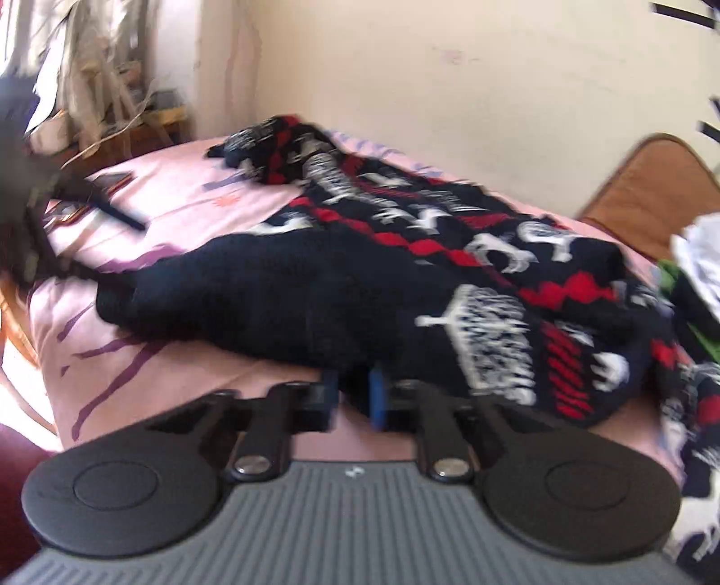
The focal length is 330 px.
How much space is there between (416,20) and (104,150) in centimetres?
75.0

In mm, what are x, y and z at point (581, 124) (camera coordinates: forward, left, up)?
(328, -291, 237)

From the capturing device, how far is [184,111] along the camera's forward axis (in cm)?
69.6

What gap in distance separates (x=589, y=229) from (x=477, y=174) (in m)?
0.182

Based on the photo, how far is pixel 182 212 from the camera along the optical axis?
10.02 inches

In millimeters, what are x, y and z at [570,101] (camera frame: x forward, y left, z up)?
(323, -278, 269)

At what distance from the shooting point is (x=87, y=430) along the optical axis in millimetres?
109

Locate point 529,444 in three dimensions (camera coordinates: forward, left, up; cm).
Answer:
(6.2, -3.7, -3.0)

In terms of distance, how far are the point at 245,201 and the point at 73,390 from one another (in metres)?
0.225

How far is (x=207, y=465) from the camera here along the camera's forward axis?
57 mm

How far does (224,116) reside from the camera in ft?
2.458

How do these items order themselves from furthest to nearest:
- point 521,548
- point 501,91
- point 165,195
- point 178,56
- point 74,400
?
point 178,56
point 501,91
point 165,195
point 74,400
point 521,548

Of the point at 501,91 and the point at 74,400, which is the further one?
the point at 501,91

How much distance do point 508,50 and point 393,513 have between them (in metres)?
0.527

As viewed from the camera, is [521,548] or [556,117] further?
[556,117]

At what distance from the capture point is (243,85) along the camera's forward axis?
0.694 metres

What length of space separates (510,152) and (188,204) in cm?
41.0

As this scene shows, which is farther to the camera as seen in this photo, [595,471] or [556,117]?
[556,117]

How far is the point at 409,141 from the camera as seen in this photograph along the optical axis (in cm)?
49.9

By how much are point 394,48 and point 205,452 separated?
600mm

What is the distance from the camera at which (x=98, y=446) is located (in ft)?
0.177

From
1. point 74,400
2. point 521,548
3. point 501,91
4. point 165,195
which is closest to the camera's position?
point 521,548

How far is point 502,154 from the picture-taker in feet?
1.365
